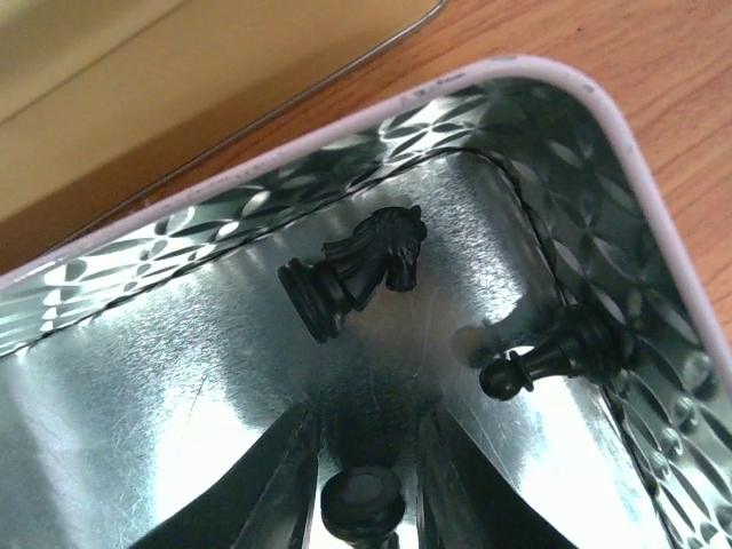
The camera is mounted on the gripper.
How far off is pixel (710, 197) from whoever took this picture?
around 9.5 centimeters
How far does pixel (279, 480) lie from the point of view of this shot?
around 6.2 centimeters
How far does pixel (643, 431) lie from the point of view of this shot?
around 8.3 centimeters
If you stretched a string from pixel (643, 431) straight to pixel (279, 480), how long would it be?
around 6.8 centimeters
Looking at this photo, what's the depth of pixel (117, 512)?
around 10.5 centimeters
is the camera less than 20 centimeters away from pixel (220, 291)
yes
